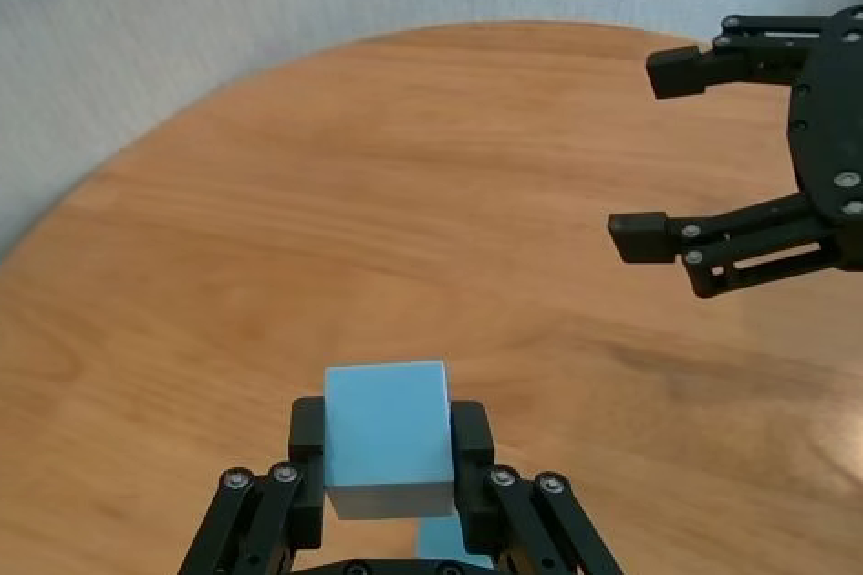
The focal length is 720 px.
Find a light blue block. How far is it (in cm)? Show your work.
Pixel: (385, 439)
Edges: (384, 364), (390, 517)
Size in pixels = √((390 - 384)² + (517 - 364)²) = 153 px
Physical size ≈ 3.6 cm
Distance from the camera = focal length · physical size / size in pixels = 720 · 3.6 / 153 = 16.9 cm
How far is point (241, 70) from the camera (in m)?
0.548
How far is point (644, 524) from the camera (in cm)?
28.4
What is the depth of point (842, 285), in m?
0.327
